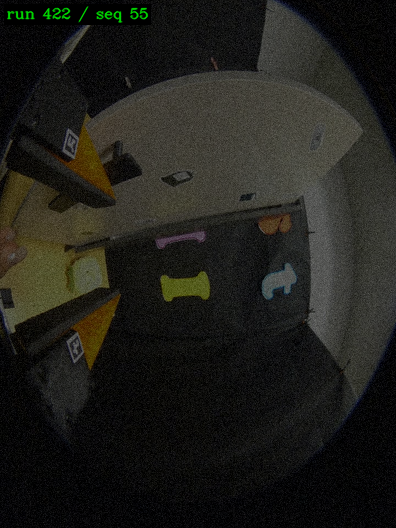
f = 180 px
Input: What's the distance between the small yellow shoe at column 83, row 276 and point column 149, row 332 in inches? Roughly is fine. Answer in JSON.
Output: {"result_in": 24}
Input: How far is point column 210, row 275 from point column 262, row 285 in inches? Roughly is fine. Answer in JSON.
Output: {"result_in": 13}
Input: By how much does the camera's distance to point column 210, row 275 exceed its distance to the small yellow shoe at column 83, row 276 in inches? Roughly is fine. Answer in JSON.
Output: {"result_in": 16}
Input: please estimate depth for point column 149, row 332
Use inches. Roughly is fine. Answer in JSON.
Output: {"result_in": 39}
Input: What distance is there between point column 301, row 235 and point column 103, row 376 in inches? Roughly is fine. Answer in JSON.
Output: {"result_in": 57}
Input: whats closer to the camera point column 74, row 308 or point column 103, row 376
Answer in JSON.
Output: {"result": "point column 74, row 308"}
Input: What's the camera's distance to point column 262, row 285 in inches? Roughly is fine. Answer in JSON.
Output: {"result_in": 36}
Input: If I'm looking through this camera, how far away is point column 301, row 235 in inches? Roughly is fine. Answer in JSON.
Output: {"result_in": 34}
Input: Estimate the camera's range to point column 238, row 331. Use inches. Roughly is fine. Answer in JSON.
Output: {"result_in": 37}
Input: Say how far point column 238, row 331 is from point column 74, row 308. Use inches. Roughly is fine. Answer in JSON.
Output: {"result_in": 39}
